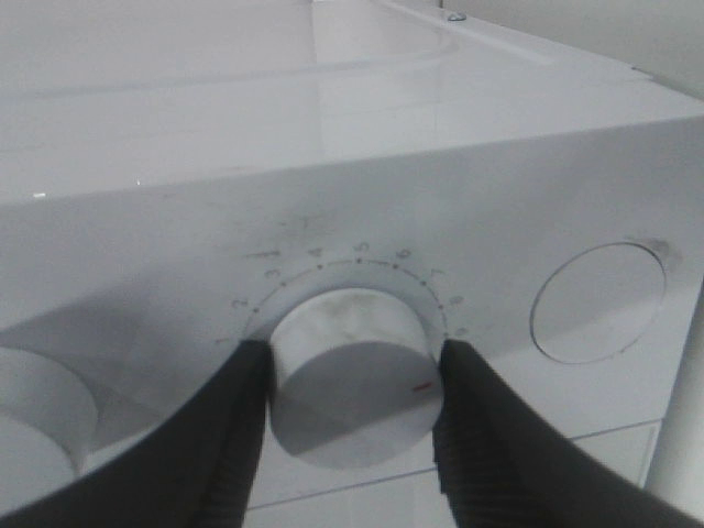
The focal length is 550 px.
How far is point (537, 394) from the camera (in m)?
0.14
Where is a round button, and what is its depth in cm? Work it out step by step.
Location: (600, 303)
Edge pixels: (536, 345), (660, 262)
Size in the image = √((660 − 536)² + (345 − 262)²) = 149 px
True size ≈ 3.5 cm
Depth = focal length × true size / size in the image = 550 × 3.5 / 149 = 12.9 cm
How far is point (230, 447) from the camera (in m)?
0.08
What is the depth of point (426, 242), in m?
0.11
